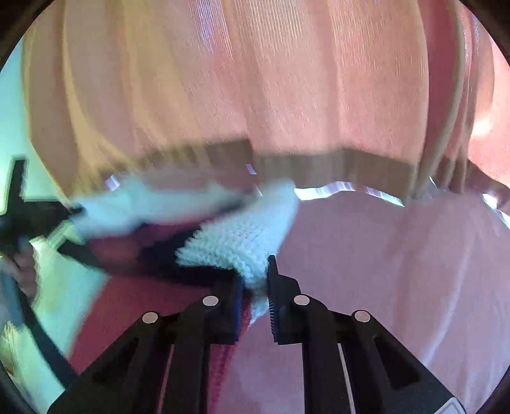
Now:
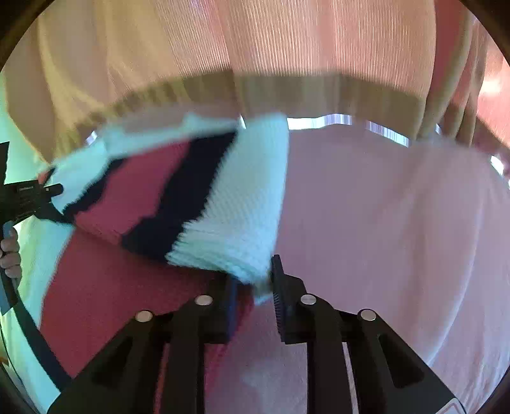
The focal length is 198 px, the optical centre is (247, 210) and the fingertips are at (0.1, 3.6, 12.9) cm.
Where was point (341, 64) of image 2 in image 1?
[345, 139]
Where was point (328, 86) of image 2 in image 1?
[333, 159]
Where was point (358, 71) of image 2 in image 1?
[359, 144]
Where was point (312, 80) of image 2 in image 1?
[320, 155]
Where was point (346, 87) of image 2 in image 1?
[349, 159]
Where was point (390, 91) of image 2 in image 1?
[387, 159]
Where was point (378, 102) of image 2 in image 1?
[377, 169]
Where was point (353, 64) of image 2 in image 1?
[356, 139]
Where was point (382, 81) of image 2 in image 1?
[380, 152]
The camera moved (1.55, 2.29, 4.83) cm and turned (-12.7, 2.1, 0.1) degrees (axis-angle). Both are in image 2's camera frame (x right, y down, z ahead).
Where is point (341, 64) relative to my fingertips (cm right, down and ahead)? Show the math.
In image 1: (345, 139)
Lens distortion: too large to triangulate
Estimated depth ≈ 16.4 cm
Right of the camera ≈ 11.0 cm
Down from the camera ≈ -17.2 cm
Offset = (right, down, depth) − fingertips = (11.0, -17.2, 16.4) − (0.1, 3.6, 12.9) = (10.9, -20.8, 3.5) cm
Between the fingers? no
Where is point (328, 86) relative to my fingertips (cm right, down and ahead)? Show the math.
In image 1: (333, 159)
Lens distortion: too large to triangulate
Estimated depth ≈ 19.1 cm
Right of the camera ≈ 9.8 cm
Down from the camera ≈ -15.2 cm
Offset = (right, down, depth) − fingertips = (9.8, -15.2, 19.1) − (0.1, 3.6, 12.9) = (9.7, -18.8, 6.2) cm
Between the fingers? no
